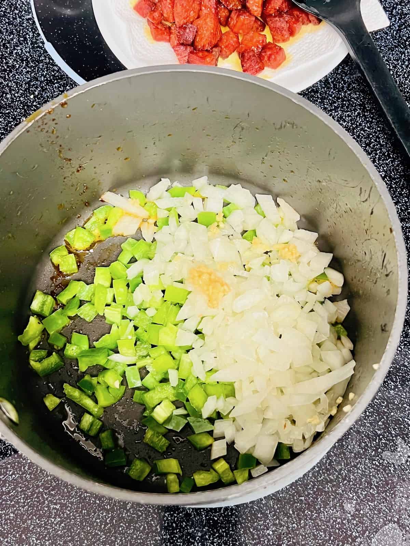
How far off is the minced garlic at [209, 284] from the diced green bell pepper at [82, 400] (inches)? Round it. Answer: 4in
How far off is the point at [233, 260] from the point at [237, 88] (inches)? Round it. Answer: 4in
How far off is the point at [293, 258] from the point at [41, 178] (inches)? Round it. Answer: 7in
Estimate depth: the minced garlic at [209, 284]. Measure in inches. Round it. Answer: 15in
